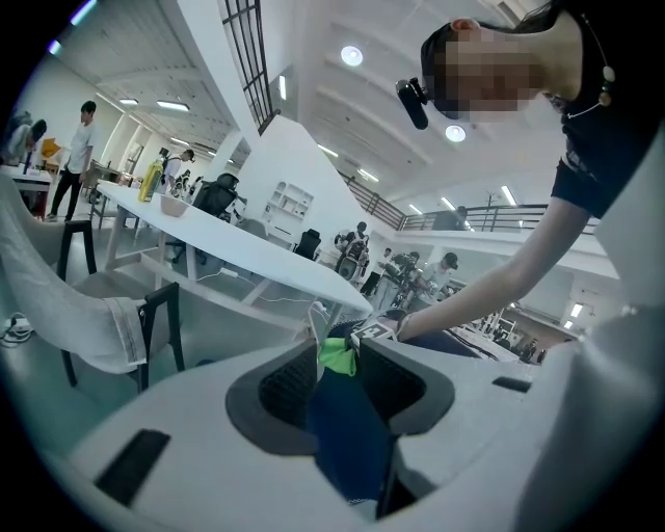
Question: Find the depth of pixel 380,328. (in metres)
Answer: 0.3 m

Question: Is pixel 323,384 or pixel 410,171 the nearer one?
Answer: pixel 323,384

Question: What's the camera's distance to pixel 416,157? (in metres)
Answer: 4.4 m

